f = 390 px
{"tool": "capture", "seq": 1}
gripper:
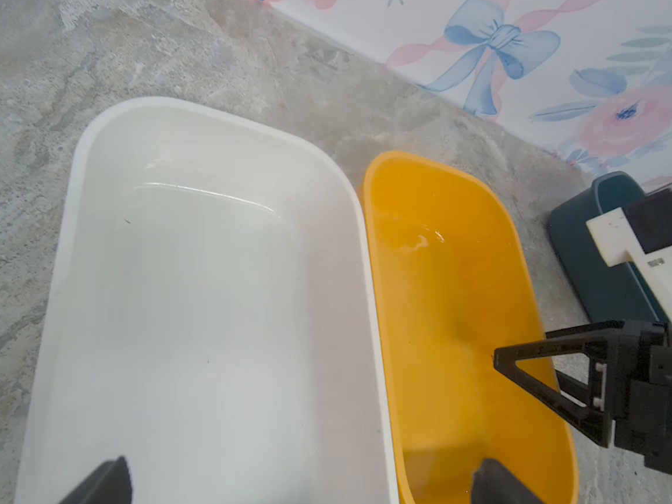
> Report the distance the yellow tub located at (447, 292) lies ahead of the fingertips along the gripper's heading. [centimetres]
Measured along the approach axis, the fingertips are short of the yellow tub located at (447, 292) by 24.4 centimetres.
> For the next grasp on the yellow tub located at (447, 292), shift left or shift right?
Relative to the gripper, the yellow tub located at (447, 292) is on the right.
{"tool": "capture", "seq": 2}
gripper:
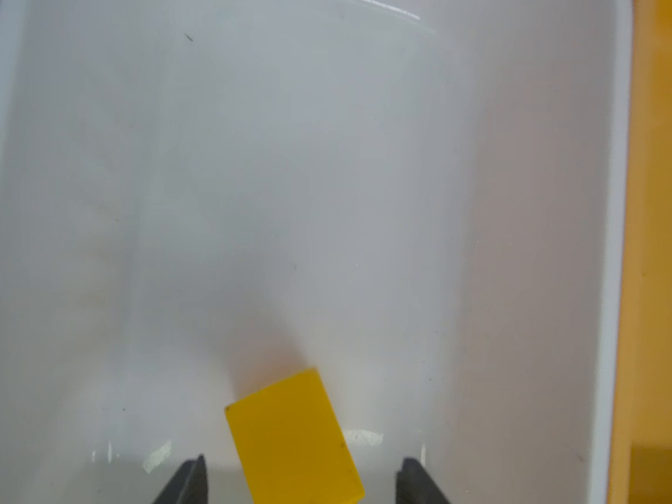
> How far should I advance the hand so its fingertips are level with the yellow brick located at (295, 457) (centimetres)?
Along the tool axis, the yellow brick located at (295, 457) sits beyond the tool tip by 2.2 centimetres.
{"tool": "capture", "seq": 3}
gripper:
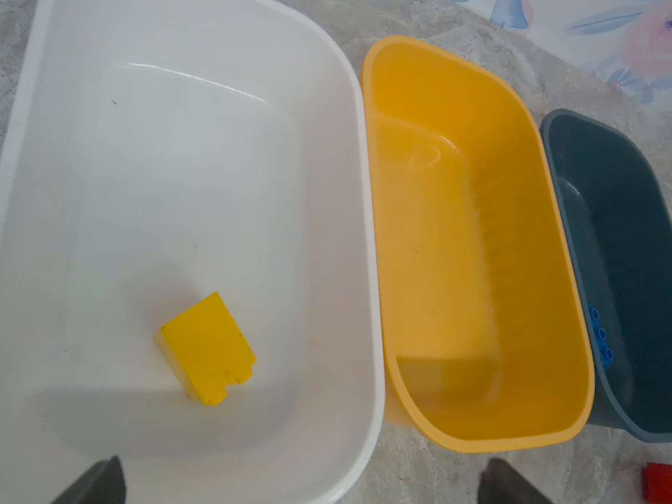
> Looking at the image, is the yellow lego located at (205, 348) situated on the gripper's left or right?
With the gripper as reference, the yellow lego located at (205, 348) sits to the left.
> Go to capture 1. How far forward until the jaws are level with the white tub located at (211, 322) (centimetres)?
Ignoring sideways offset, the white tub located at (211, 322) is ahead of the fingertips along the gripper's axis by 14.2 centimetres.
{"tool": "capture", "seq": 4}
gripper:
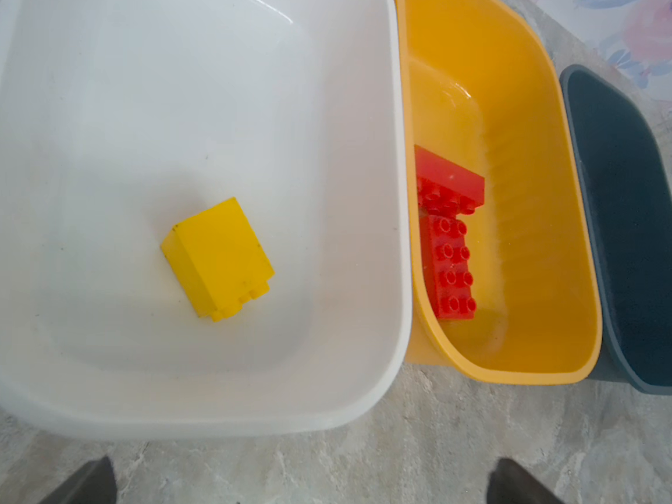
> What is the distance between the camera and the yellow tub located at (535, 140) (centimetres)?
The yellow tub located at (535, 140) appears at a camera distance of 30.1 centimetres.
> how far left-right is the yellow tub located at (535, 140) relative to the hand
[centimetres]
Measured left/right from the fingertips, the yellow tub located at (535, 140) sits 18.4 centimetres right.
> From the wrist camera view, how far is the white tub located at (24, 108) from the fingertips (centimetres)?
From the fingertips, the distance to the white tub located at (24, 108) comes to 14.4 centimetres.
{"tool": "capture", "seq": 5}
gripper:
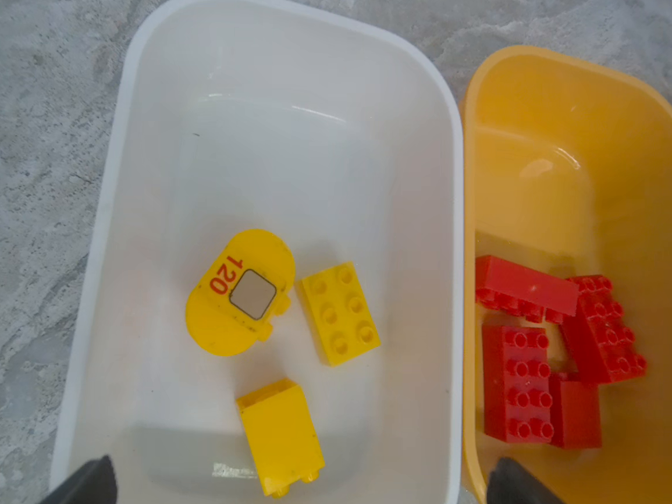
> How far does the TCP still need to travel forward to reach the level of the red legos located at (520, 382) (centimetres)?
The axial distance from the jaws to the red legos located at (520, 382) is 11.7 centimetres.
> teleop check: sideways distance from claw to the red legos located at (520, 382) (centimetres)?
To be in line with the red legos located at (520, 382), the fingertips should slide 13.6 centimetres right.
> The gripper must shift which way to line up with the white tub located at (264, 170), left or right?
The white tub located at (264, 170) is positioned to the gripper's left.
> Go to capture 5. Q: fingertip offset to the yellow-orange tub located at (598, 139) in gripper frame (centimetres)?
The hand-frame displacement from the fingertips to the yellow-orange tub located at (598, 139) is 21.1 centimetres right, 3.3 centimetres up and 21.4 centimetres forward.
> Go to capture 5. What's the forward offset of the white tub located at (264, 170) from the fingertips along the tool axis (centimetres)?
Projected onto the approach axis, the distance from the fingertips to the white tub located at (264, 170) comes to 17.3 centimetres.
